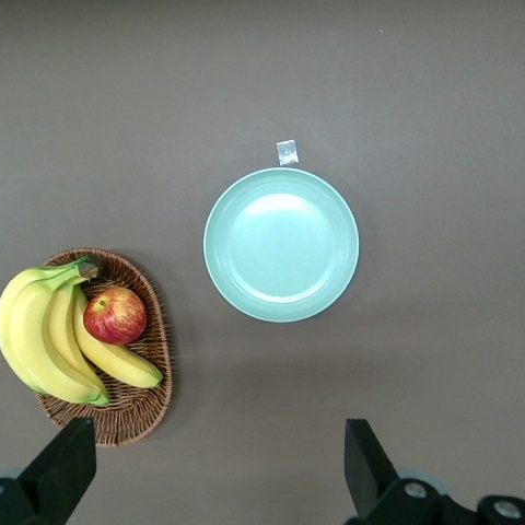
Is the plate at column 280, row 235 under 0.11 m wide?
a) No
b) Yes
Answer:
a)
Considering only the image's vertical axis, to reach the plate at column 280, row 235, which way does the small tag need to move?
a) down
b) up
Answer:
a)
